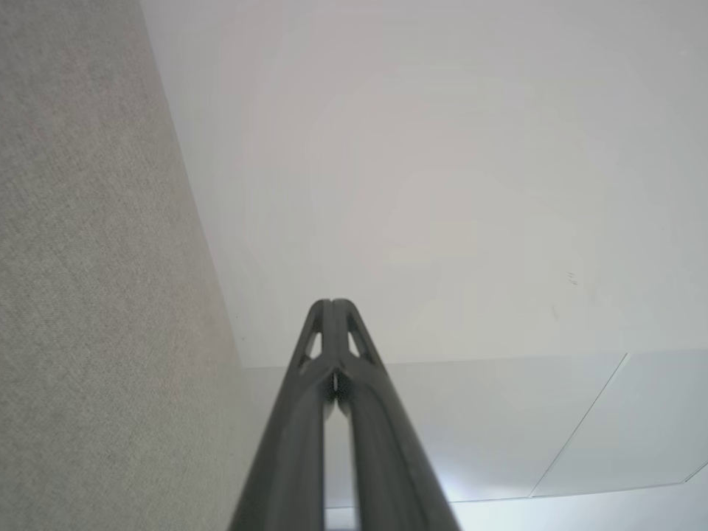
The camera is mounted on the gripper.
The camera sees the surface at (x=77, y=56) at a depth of 20 centimeters.
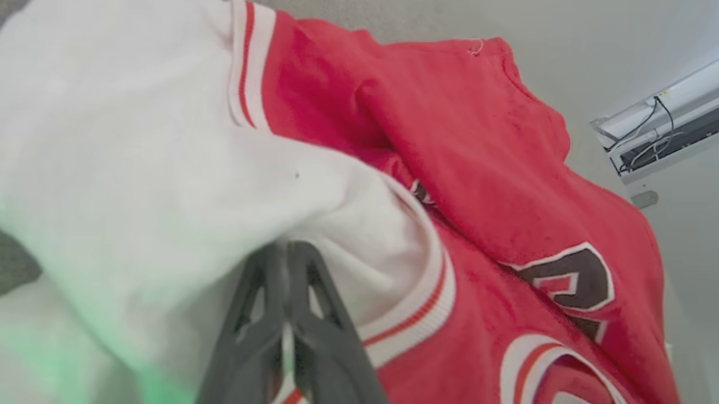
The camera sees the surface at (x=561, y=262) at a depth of 24 centimeters.
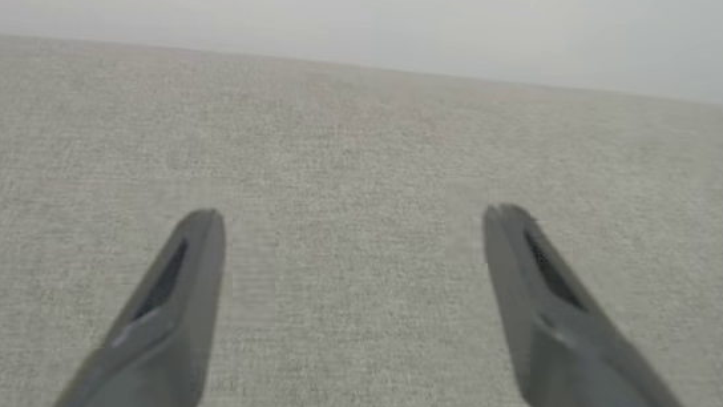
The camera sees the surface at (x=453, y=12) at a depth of 60 centimeters.
